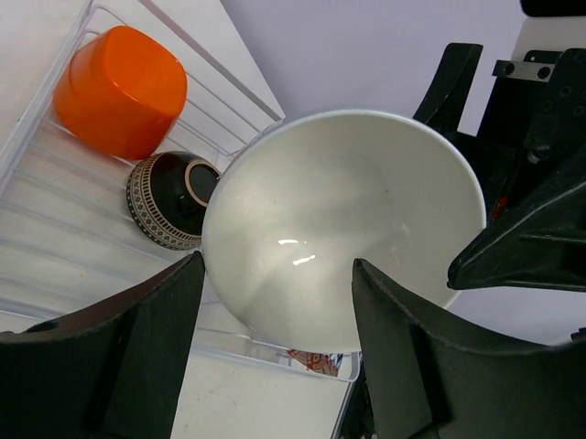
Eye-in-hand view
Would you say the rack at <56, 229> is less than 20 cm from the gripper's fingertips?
no

